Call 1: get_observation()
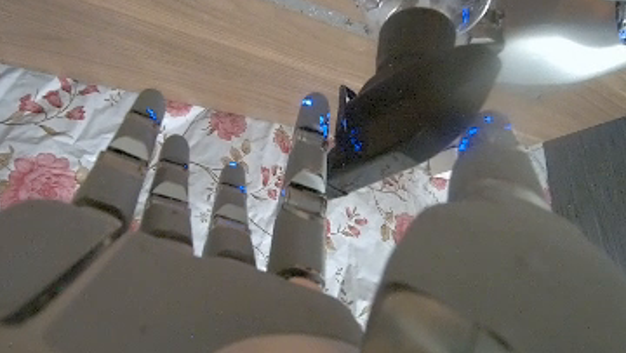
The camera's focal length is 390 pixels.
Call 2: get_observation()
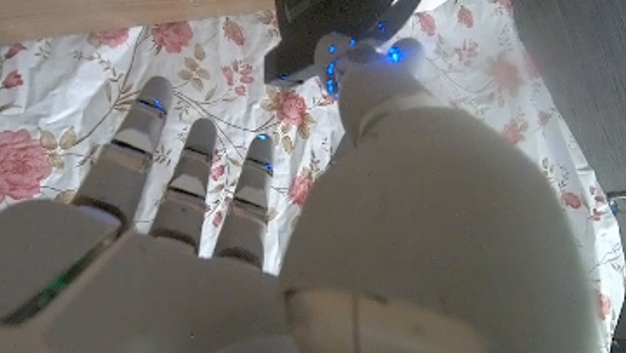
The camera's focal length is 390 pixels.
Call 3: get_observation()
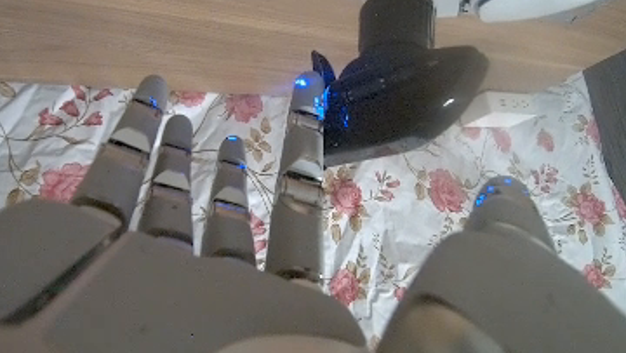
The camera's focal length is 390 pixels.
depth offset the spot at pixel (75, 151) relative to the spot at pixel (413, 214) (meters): -0.169
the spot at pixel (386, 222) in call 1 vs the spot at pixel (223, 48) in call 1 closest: spot at pixel (223, 48) in call 1
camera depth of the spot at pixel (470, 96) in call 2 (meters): 0.888
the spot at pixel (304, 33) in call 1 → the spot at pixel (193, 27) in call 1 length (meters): 0.123
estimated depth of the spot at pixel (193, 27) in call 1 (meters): 0.413
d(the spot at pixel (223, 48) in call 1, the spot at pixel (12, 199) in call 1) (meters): 0.295
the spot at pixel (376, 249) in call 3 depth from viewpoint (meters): 0.603
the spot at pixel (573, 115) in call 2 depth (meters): 1.792
